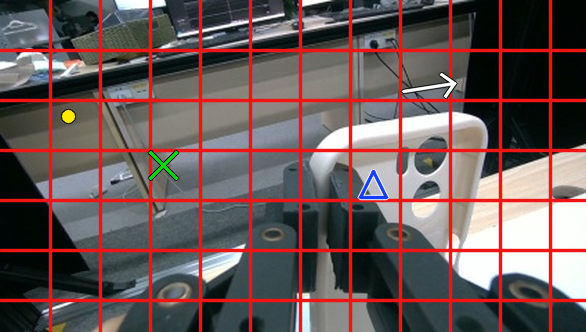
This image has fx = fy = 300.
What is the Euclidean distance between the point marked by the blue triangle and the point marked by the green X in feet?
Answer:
6.3
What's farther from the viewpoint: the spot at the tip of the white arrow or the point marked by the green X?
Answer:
spot at the tip of the white arrow
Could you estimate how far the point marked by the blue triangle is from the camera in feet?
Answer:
0.3
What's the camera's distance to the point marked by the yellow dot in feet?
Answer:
4.1
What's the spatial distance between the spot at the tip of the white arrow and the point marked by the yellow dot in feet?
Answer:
8.6
